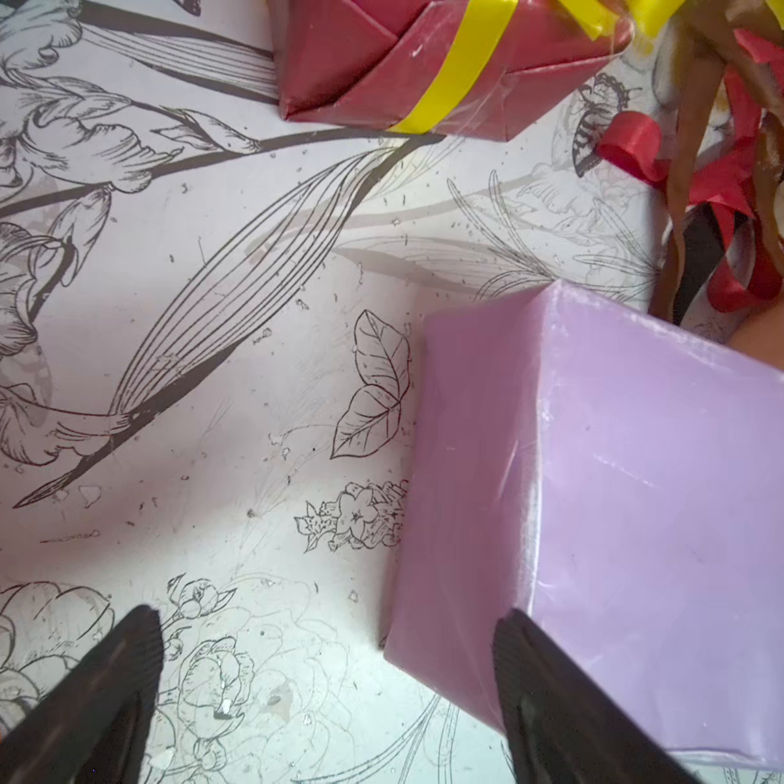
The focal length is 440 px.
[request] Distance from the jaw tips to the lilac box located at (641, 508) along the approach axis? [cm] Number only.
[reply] 4.5
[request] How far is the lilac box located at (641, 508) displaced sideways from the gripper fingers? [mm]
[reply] right by 99
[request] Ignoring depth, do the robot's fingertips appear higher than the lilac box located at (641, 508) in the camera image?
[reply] no
